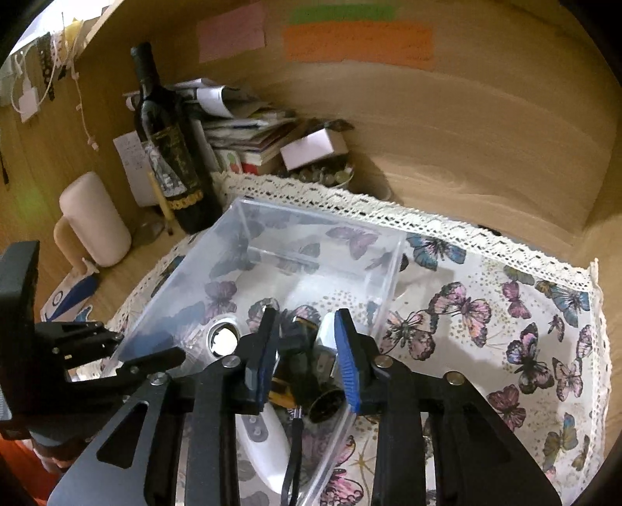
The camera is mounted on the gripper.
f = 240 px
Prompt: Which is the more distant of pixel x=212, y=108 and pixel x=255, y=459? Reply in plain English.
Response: Of pixel x=212, y=108 and pixel x=255, y=459, the more remote from the camera is pixel x=212, y=108.

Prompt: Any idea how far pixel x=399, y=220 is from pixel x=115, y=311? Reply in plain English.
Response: The Euclidean distance from pixel x=399, y=220 to pixel x=115, y=311 measures 0.390 meters.

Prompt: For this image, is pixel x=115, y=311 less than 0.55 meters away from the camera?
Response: yep

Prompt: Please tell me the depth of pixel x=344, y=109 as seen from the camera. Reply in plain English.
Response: Pixel x=344, y=109 appears at a camera distance of 0.288 meters.

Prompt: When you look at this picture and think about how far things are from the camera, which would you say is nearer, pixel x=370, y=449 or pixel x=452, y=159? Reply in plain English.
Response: Comparing pixel x=370, y=449 with pixel x=452, y=159, the nearer to the camera is pixel x=370, y=449.

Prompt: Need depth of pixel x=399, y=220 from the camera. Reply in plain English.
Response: Looking through the camera, pixel x=399, y=220 is about 0.276 meters away.

